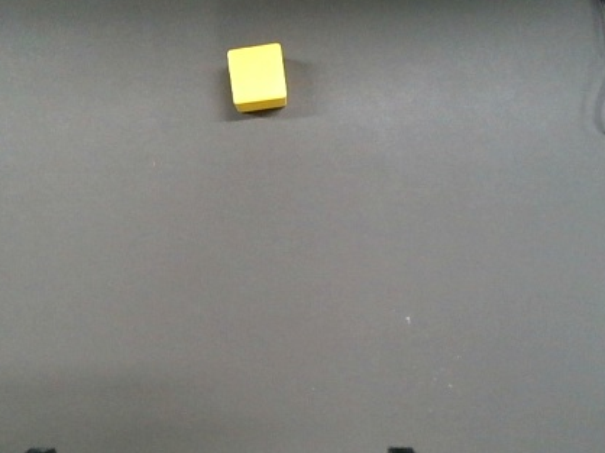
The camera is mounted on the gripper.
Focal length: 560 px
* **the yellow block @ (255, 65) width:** 50 mm
